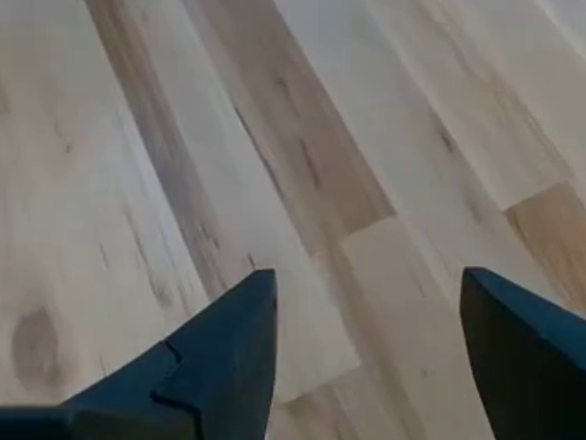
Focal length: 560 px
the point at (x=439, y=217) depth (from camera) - 242 mm.
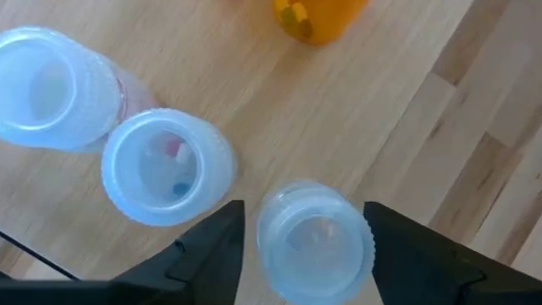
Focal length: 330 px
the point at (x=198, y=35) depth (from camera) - 152 mm.
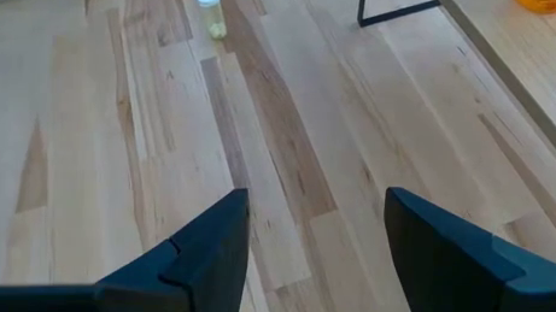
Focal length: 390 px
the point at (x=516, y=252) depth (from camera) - 68 mm.
